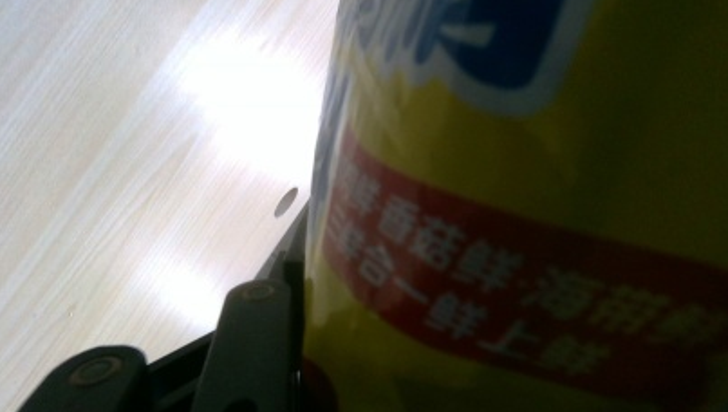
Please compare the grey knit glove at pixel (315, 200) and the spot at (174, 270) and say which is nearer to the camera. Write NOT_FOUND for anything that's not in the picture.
NOT_FOUND

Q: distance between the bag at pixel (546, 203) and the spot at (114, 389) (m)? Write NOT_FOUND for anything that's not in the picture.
0.07

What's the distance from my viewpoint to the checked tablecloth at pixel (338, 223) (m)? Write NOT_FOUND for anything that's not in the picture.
NOT_FOUND

